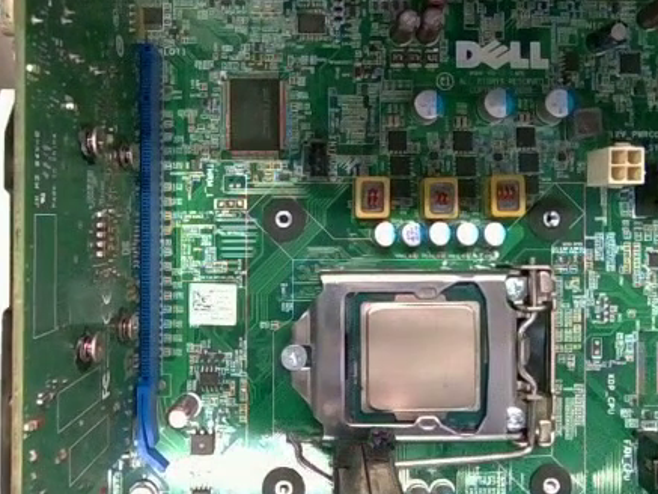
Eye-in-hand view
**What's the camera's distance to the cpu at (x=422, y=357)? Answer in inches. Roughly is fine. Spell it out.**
Six inches

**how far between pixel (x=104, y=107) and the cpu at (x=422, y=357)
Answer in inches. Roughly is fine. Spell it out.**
Four inches

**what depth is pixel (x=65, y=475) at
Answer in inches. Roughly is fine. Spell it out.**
Four inches

